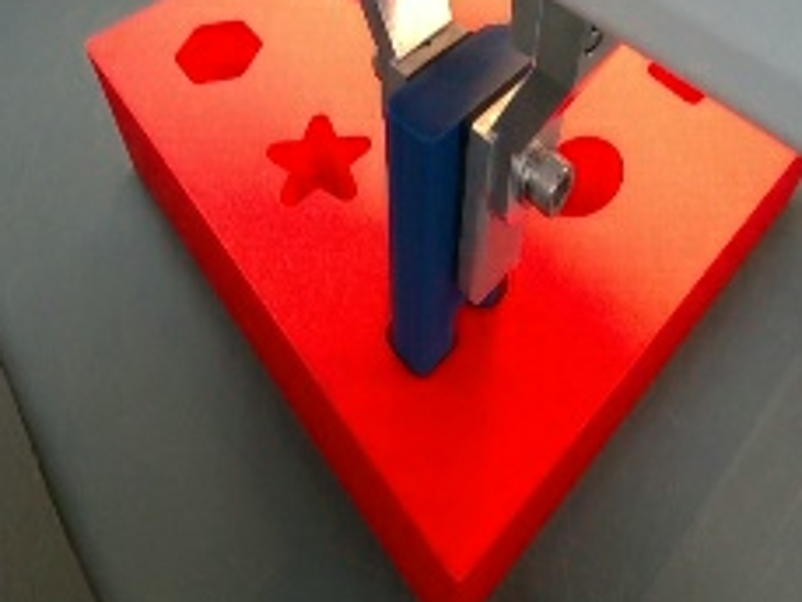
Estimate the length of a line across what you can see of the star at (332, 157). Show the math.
True size ≈ 3.2 cm
Edges: (279, 164), (366, 153)
Size in pixels = √((366 − 279)² + (164 − 153)²) = 88 px
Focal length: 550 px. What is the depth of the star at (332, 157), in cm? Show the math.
Depth = focal length × true size / size in pixels = 550 × 3.2 / 88 = 20.0 cm
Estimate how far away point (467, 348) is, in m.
0.164
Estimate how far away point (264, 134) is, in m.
0.205
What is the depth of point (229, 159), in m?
0.199
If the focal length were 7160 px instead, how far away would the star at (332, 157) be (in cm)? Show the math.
Depth = focal length × true size / size in pixels = 7160 × 3.2 / 88 = 260.4 cm
